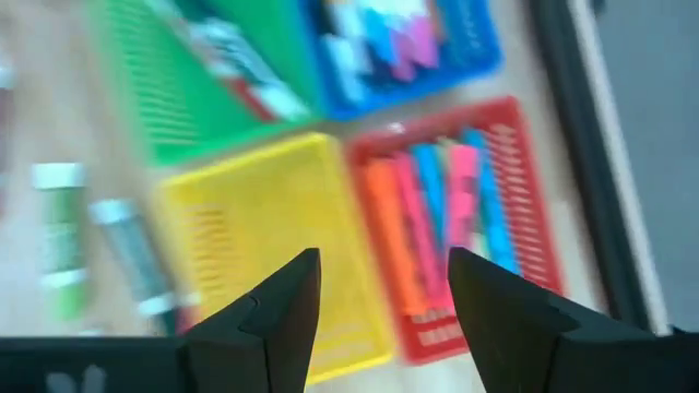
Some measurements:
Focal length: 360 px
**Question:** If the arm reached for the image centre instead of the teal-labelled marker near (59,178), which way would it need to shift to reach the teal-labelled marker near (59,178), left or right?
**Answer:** left

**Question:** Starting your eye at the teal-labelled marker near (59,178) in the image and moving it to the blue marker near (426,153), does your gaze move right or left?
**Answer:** right

